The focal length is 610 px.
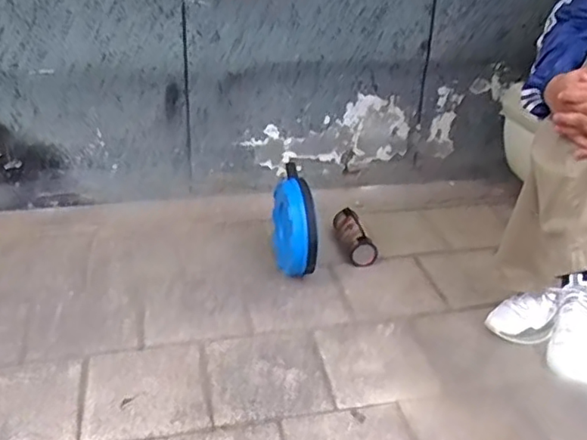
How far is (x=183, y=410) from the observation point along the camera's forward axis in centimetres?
119.9

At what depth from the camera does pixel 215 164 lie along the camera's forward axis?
72.20 inches

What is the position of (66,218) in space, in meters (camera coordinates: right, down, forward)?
(-0.667, -0.006, 1.782)

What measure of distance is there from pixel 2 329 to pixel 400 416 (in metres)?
0.906

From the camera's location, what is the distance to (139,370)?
4.125 feet

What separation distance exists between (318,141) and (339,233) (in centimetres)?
32.7

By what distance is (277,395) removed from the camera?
124.7cm

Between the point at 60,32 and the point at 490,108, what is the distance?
129.3cm

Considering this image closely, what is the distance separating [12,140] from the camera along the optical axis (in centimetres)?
166.9

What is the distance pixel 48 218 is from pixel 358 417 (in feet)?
3.582

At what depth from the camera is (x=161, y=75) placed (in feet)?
5.494

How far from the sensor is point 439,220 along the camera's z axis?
1727 millimetres

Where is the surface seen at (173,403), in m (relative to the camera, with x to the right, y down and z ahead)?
(-0.239, 0.366, 1.208)

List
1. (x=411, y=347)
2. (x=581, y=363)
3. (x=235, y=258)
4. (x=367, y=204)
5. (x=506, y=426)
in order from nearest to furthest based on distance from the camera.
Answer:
(x=581, y=363) → (x=506, y=426) → (x=411, y=347) → (x=235, y=258) → (x=367, y=204)

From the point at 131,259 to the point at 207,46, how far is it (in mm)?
619

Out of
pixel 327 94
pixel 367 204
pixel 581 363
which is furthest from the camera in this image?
pixel 367 204

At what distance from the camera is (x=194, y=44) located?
1.644 m

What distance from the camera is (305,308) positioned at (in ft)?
4.835

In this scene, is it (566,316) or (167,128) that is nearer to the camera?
(566,316)

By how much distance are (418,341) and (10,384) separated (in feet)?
2.928

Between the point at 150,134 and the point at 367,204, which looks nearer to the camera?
the point at 150,134

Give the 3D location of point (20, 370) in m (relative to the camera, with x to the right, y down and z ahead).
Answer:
(-0.571, 0.315, 1.264)

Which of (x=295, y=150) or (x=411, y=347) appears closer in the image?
(x=411, y=347)
